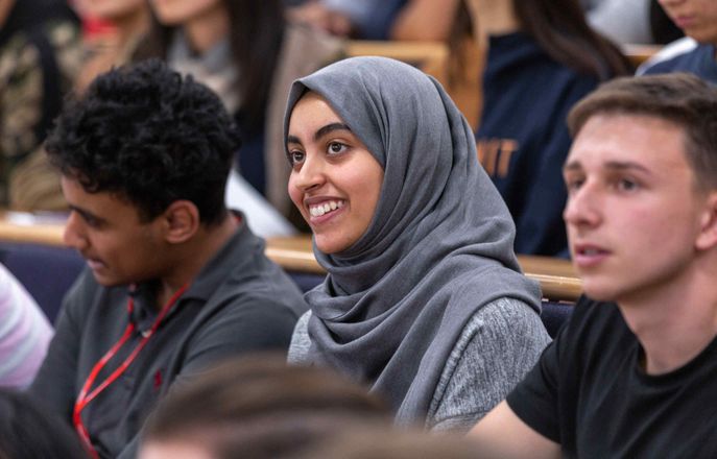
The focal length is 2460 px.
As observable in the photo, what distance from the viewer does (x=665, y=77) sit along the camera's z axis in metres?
2.95

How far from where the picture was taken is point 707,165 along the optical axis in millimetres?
2837

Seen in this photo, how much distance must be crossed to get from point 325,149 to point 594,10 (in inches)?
132

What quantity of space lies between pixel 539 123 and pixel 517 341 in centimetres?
263

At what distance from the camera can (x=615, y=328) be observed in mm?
3100

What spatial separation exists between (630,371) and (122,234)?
73.7 inches

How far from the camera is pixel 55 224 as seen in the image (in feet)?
21.8

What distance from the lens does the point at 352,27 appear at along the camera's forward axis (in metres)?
8.32

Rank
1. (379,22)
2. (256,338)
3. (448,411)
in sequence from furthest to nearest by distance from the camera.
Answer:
(379,22) > (256,338) > (448,411)

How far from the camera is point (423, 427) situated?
11.3ft

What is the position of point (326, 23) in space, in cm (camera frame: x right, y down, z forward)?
(-11, -70, 836)

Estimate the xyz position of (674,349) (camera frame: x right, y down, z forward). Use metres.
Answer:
(0.37, 0.14, 2.85)

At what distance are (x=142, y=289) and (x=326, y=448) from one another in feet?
11.2

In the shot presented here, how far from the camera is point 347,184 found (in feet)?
12.9

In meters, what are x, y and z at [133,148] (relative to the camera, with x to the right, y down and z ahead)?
(-0.42, -0.15, 4.57)

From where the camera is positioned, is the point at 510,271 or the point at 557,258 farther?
the point at 557,258

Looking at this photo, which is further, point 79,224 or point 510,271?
point 79,224

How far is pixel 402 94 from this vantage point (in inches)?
155

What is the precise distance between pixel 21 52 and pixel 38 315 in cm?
290

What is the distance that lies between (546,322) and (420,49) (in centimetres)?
317

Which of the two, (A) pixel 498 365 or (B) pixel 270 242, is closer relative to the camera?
(A) pixel 498 365

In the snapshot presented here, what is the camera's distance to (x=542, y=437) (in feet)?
10.4

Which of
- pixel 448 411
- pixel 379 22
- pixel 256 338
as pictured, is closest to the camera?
pixel 448 411
